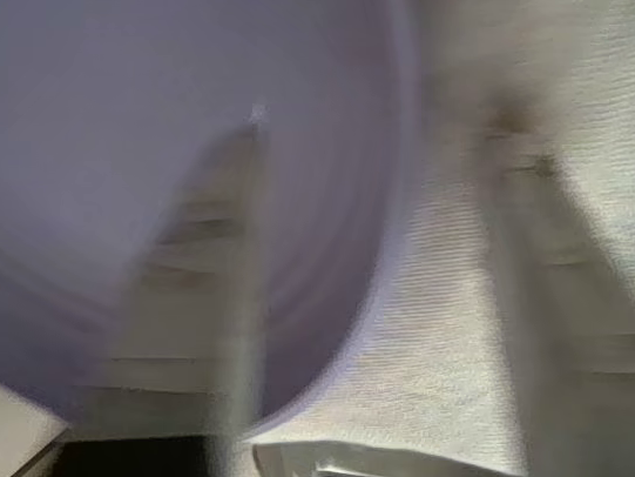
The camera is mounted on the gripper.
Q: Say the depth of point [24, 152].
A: approx. 0.200 meters
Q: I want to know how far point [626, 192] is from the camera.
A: approx. 0.133 meters
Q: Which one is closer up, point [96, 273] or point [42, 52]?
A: point [42, 52]
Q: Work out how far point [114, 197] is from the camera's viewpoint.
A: approx. 0.199 meters
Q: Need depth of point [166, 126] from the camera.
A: approx. 0.179 meters
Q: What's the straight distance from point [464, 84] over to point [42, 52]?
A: approx. 0.109 meters
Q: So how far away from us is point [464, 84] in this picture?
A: approx. 0.129 meters
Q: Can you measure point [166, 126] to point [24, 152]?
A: approx. 0.048 meters
